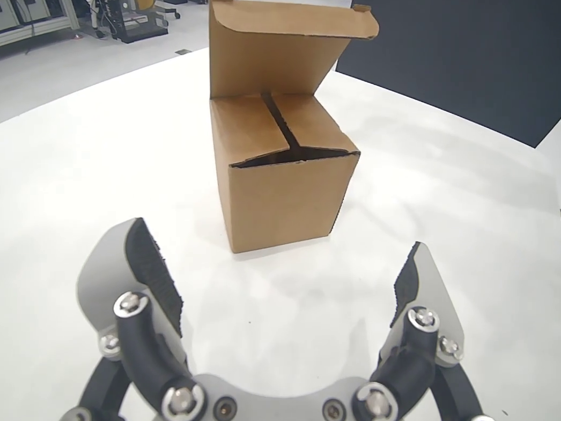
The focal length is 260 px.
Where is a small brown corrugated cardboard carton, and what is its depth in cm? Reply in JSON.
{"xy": [286, 164], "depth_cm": 14.5}
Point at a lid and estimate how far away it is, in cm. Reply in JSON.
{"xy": [279, 48], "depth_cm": 13.8}
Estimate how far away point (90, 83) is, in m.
1.755
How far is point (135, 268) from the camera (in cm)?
8.6
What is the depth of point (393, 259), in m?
0.209
